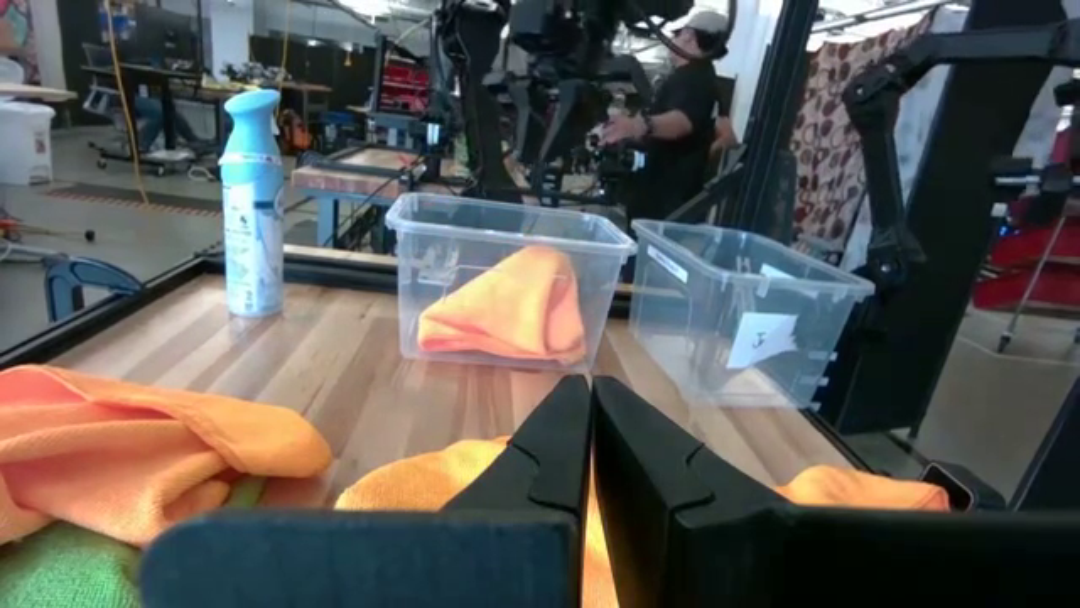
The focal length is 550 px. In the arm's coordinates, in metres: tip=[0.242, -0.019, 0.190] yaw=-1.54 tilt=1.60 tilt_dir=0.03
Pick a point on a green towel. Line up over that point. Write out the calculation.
Green towel: pixel (70, 568)
Where the gripper would land: below the image
Error right in the image ≈ -0.207 m
Error up in the image ≈ 0.100 m
Image right, in the arm's axes = (cos(yaw), sin(yaw)) = (cos(-1.54), sin(-1.54)) = (0.031, -1.000)
Image up, in the arm's axes = (-sin(yaw), cos(yaw)) = (1.000, 0.031)
Move = error right × image right + error up × image up = -0.207 × (0.031, -1.000) + 0.100 × (1.000, 0.031) = (0.094, 0.210) m
Target = tip + move = (0.242, -0.019) + (0.094, 0.210) = (0.336, 0.191) m
Length of the move = √(0.094² + 0.210²) = 0.230 m
Lined up before moving (within 0.02 m)? 0.230 ≥ 0.02, so no
